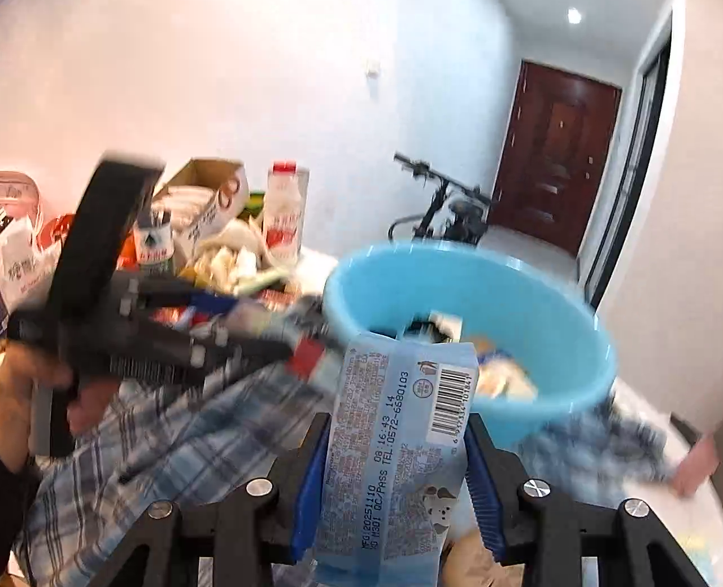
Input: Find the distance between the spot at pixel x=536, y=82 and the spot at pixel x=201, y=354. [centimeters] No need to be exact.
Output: around 426 cm
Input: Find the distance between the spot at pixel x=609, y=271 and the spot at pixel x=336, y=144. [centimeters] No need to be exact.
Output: around 207 cm
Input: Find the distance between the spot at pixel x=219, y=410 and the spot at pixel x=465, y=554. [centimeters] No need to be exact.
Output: around 24 cm
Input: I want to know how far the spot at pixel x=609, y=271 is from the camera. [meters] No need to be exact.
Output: around 2.05 m
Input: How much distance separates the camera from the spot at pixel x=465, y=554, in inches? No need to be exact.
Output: around 7 in
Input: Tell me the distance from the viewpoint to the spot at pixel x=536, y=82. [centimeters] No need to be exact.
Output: around 302 cm
